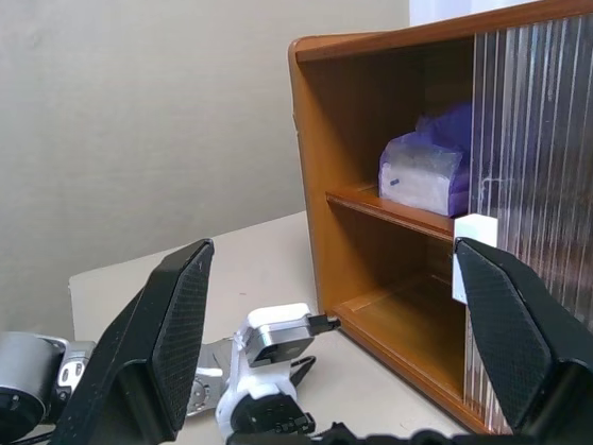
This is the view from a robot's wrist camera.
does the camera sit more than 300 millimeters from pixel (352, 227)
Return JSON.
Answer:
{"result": true}
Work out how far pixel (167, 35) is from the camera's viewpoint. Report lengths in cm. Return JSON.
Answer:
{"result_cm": 82.6}
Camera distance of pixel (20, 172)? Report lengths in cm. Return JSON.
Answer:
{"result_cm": 78.9}
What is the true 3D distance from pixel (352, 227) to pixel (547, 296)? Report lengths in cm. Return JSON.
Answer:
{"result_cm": 34.9}
